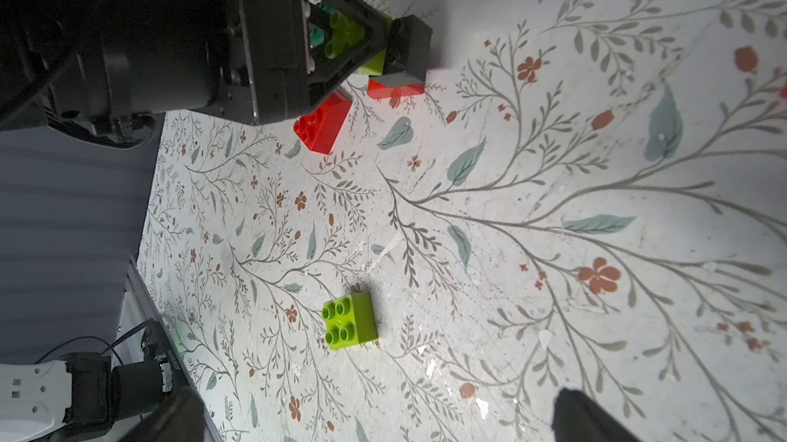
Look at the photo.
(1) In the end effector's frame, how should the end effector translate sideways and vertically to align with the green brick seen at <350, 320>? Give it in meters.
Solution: left 0.024; down 0.091
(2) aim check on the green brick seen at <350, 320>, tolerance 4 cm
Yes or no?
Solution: No.
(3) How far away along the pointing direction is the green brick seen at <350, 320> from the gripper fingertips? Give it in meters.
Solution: 0.129
